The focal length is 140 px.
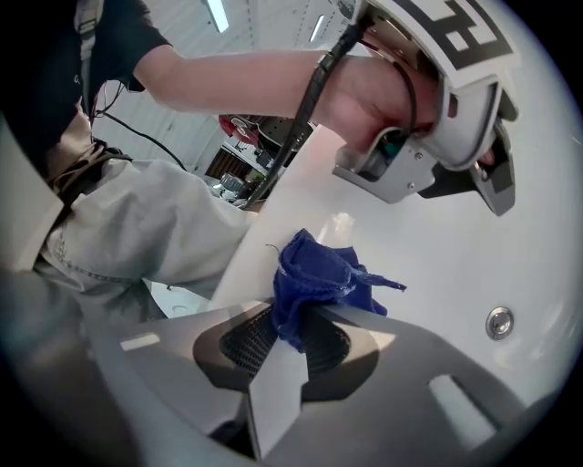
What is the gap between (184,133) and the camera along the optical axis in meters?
2.323

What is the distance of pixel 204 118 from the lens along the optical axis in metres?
2.524
